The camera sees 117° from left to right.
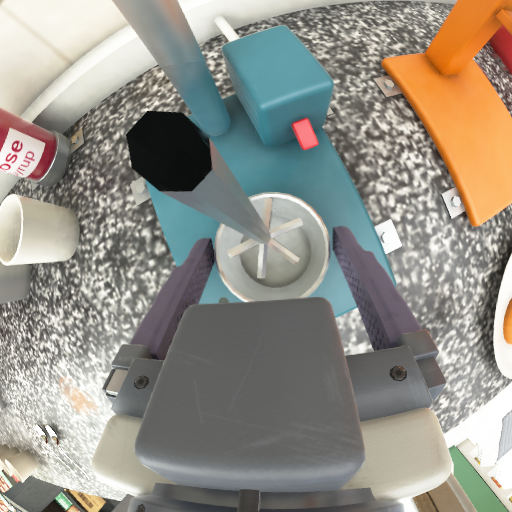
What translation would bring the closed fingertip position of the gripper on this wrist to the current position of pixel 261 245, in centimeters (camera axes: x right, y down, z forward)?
(-0.9, 0.4, -6.4)

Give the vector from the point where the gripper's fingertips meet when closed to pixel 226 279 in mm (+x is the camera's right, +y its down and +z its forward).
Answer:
(-29, 23, -13)

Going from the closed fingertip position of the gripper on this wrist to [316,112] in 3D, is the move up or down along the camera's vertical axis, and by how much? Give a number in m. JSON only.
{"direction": "up", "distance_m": 0.103}

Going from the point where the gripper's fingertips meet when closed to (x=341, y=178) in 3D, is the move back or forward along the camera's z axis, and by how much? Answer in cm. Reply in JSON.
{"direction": "forward", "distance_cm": 3.7}

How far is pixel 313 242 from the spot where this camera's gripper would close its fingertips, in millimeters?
38

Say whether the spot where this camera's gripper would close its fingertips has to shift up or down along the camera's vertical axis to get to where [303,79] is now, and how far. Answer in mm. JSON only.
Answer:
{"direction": "up", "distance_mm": 111}

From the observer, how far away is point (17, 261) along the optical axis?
0.177 m

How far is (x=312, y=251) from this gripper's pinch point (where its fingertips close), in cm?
4.5

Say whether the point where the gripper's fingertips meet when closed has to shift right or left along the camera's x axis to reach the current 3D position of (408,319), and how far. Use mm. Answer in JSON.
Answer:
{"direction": "right", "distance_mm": 44}

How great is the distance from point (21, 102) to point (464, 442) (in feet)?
7.785

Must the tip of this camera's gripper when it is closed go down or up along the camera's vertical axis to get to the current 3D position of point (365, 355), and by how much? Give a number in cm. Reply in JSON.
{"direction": "down", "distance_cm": 3.5}

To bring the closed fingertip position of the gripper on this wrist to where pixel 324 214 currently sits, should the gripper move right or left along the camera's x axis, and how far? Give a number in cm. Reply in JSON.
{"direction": "right", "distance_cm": 4.7}

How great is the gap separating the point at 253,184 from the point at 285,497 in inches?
8.37

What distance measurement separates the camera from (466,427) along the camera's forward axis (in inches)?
37.22

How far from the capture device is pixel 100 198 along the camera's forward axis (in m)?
0.254

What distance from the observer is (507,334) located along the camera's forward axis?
183 mm

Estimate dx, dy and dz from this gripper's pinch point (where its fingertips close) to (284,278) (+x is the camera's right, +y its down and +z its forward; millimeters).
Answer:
(12, 27, 38)

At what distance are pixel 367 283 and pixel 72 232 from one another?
30.6 cm

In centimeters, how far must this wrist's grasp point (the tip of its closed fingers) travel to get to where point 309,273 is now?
3.9

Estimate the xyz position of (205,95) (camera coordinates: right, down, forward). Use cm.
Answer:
(-3.6, -11.5, 15.3)
